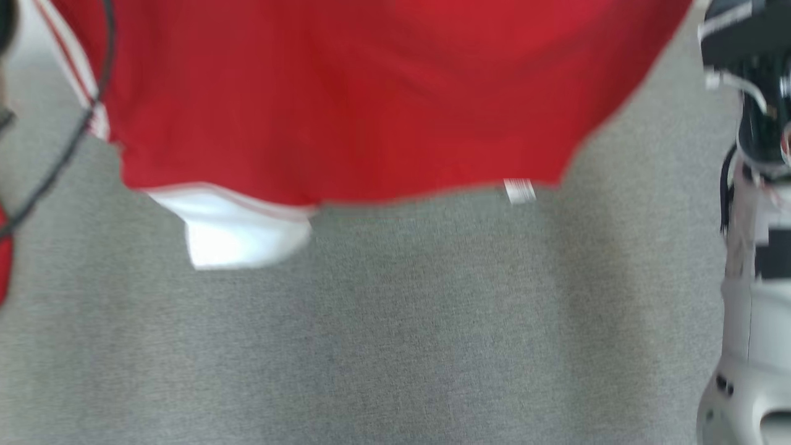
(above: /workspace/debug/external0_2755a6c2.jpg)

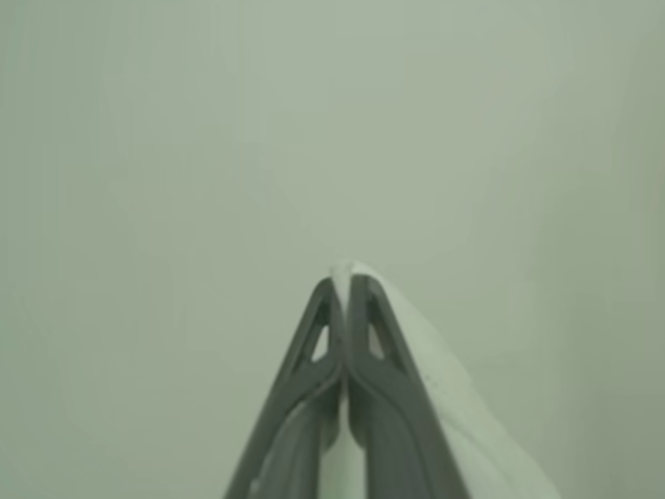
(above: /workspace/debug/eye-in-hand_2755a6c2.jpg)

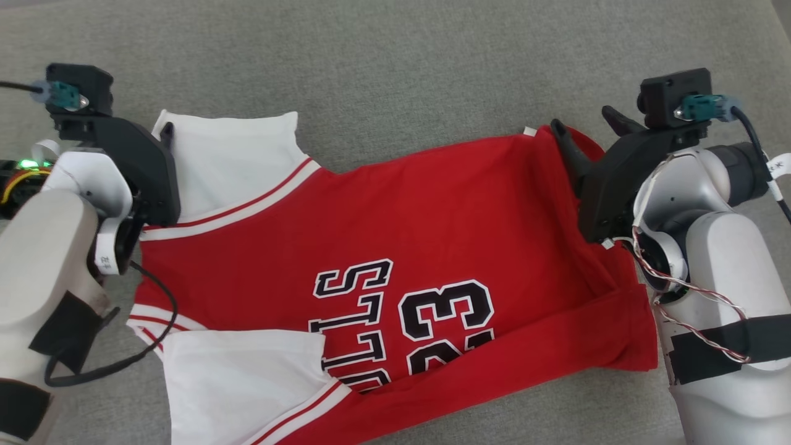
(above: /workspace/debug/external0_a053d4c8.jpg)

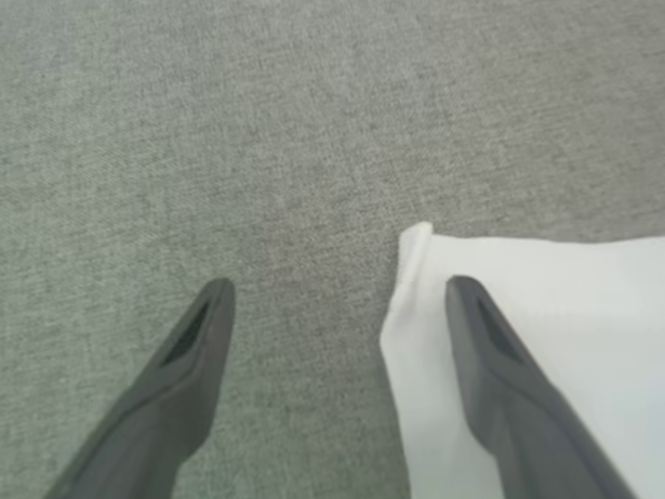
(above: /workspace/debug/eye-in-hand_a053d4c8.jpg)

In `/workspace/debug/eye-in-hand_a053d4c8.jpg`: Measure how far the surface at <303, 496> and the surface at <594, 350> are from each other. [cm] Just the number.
6.6
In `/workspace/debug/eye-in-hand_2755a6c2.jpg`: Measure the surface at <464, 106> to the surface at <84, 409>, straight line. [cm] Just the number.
46.5
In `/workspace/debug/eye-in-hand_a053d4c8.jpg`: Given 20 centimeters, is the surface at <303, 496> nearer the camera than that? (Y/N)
Y.
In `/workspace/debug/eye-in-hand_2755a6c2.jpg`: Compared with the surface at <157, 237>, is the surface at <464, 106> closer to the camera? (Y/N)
N.
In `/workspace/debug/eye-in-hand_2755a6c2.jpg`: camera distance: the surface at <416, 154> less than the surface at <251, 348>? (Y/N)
N.
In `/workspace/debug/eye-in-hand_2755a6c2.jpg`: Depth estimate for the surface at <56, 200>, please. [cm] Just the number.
39.4
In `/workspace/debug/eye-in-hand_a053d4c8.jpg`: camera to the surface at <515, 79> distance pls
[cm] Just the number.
12.5
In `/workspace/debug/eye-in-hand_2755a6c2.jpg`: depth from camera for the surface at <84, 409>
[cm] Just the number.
37.2
